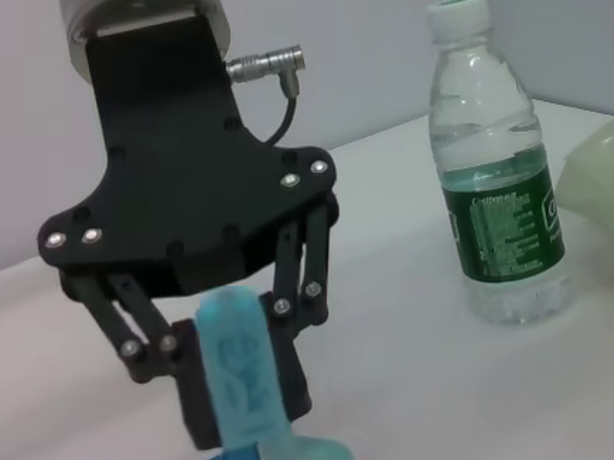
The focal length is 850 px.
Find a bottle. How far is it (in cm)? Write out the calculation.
Location: (484, 123)
Opposite edges: (437, 170), (543, 149)
Apparent span = √((543 − 437)² + (170 − 149)²) = 108 px
Physical span ≈ 5.7 cm
Depth = focal length × physical span / apparent span = 850 × 5.7 / 108 = 44.9 cm
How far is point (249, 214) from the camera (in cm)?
28.7
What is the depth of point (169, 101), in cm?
31.1
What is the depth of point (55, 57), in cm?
78.4
